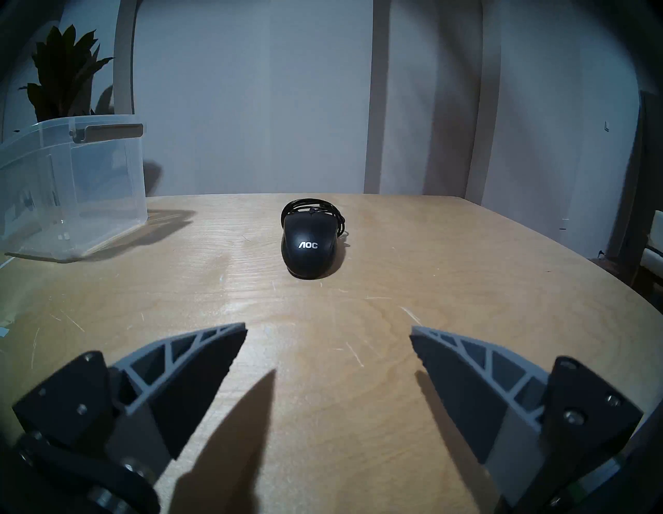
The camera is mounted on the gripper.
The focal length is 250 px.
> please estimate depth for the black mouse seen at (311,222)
0.254 m
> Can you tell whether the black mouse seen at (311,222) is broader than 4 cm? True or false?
true
